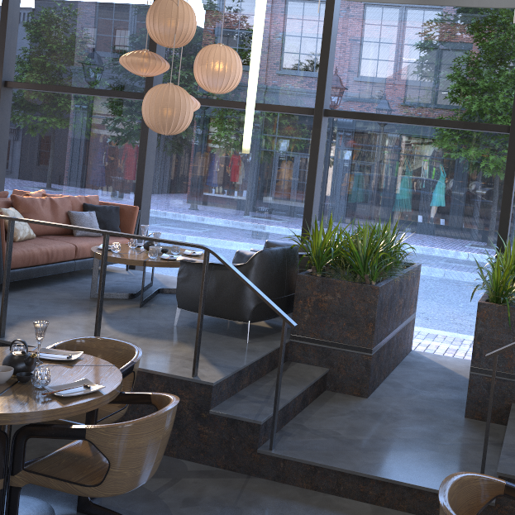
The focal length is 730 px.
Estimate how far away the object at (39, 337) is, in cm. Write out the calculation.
Edges: (39, 319), (39, 365)
Real size: about 24.6 cm
Apparent size = 365 - 319 = 46 px
Depth = focal length * real size / apparent size = 730 * 24.6 / 46 = 390.4 cm
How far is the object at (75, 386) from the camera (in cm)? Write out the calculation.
Edges: (54, 394), (101, 384)
Real size: about 23.8 cm
Apparent size = sqrt((101 - 54)^2 + (394 - 384)^2) = 48 px
Depth = focal length * real size / apparent size = 730 * 23.8 / 48 = 362.0 cm
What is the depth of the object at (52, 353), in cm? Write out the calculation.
Edges: (28, 352), (82, 357)
Real size: about 30.1 cm
Apparent size = sqrt((82 - 28)^2 + (357 - 352)^2) = 54 px
Depth = focal length * real size / apparent size = 730 * 30.1 / 54 = 406.9 cm
